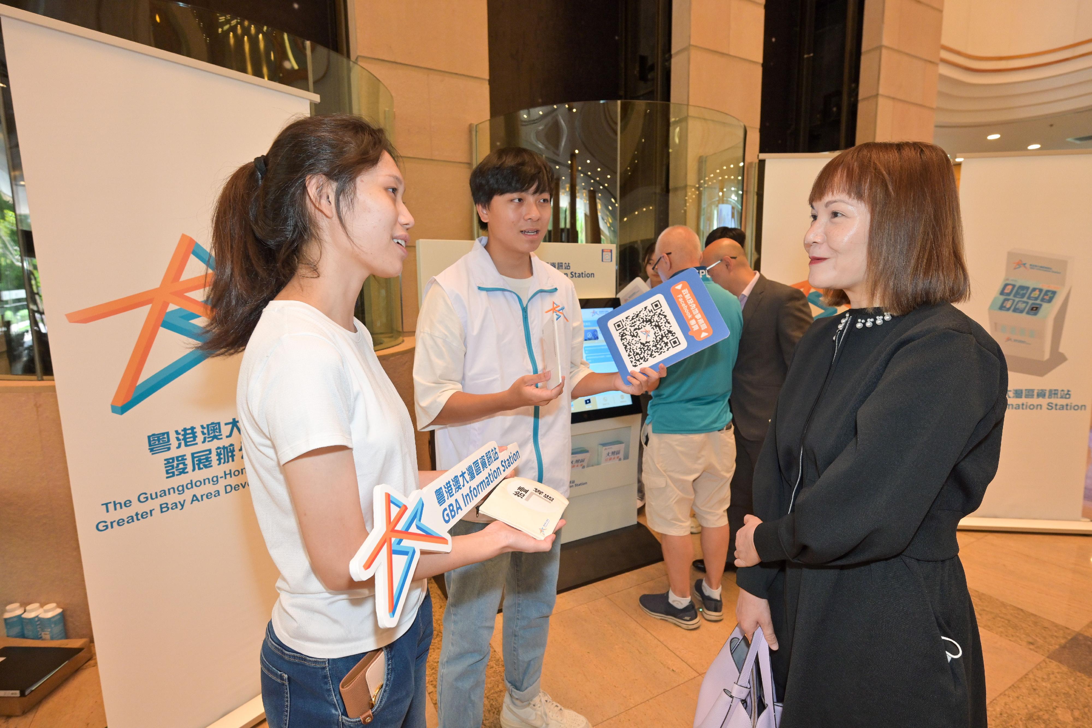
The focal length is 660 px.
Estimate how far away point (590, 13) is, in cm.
458.9
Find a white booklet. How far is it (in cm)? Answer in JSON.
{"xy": [525, 507], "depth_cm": 131.3}
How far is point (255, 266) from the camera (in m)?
1.191
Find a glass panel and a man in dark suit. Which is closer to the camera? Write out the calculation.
Glass panel: pixel (629, 170), depth ≈ 328.5 cm
Man in dark suit: pixel (756, 358), depth ≈ 282.1 cm
Depths: 282.1 < 328.5
Closer: man in dark suit
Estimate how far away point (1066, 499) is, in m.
3.438
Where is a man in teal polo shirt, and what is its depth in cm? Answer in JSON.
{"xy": [693, 451], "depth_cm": 260.7}
